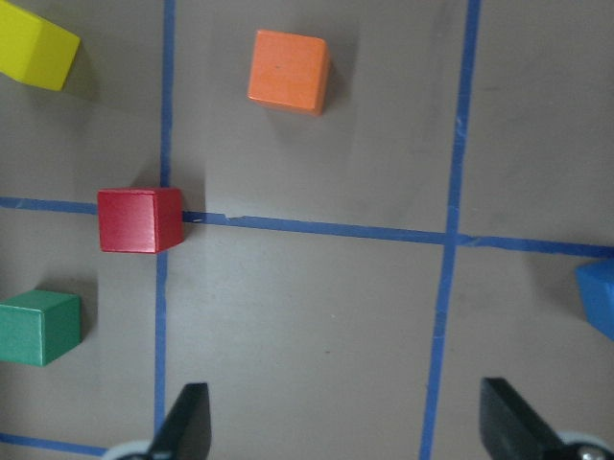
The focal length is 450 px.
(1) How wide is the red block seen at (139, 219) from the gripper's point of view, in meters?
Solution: Close to 0.061 meters.
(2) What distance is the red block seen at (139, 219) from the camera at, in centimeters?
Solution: Around 32.8 centimeters.
